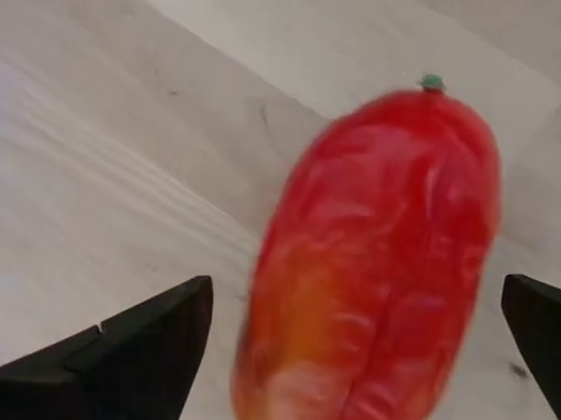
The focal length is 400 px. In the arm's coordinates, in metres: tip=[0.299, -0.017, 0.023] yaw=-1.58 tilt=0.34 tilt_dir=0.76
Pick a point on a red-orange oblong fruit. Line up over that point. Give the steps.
Red-orange oblong fruit: pixel (372, 263)
Spot straight below the gripper: (358, 290)
Error right in the picture ≈ 0.006 m
Error up in the picture ≈ 0.014 m
Picture right, in the arm's axes = (cos(yaw), sin(yaw)) = (cos(-1.58), sin(-1.58)) = (-0.009, -1.000)
Picture up, in the arm's axes = (-sin(yaw), cos(yaw)) = (1.000, -0.009)
Move = error right * picture right + error up * picture up = 0.006 * (-0.009, -1.000) + 0.014 * (1.000, -0.009) = (0.014, -0.006) m
Target = tip + move = (0.299, -0.017) + (0.014, -0.006) = (0.313, -0.023) m
Length of the move = sqrt(0.014^2 + (-0.006)^2) = 0.015 m
Lined up before the move (within 0.02 m)? 0.015 < 0.02, so yes
